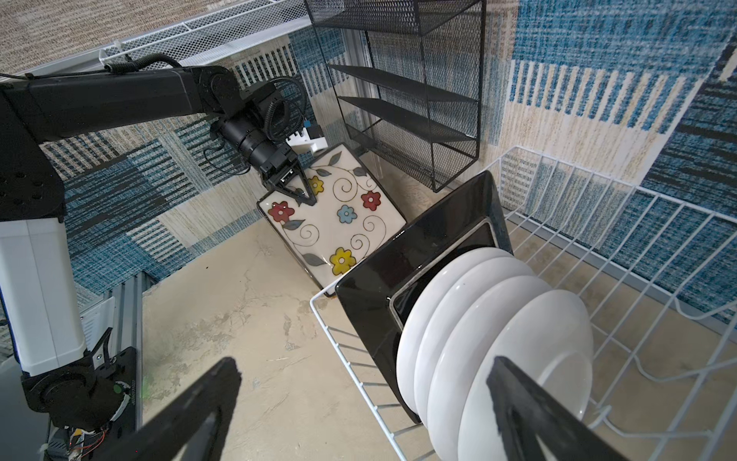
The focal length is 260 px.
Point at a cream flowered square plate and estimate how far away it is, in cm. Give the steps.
Location: (331, 232)
Endpoints: (288, 247), (375, 180)
Apparent size = sqrt((375 - 288)^2 + (247 - 180)^2) = 110 px
Real size: about 21.1 cm
Distance = focal length * real size / apparent size = 260 * 21.1 / 110 = 49.9 cm
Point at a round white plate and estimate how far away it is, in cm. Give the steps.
Location: (505, 298)
Endpoints: (430, 438), (521, 275)
Apparent size = sqrt((521 - 430)^2 + (438 - 275)^2) = 187 px
Real size: about 16.1 cm
Distance = focal length * real size / apparent size = 260 * 16.1 / 187 = 22.4 cm
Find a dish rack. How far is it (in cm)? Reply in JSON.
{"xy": [589, 223], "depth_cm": 42.9}
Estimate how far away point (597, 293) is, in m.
0.39
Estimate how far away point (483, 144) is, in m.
0.53
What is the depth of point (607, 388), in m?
0.31
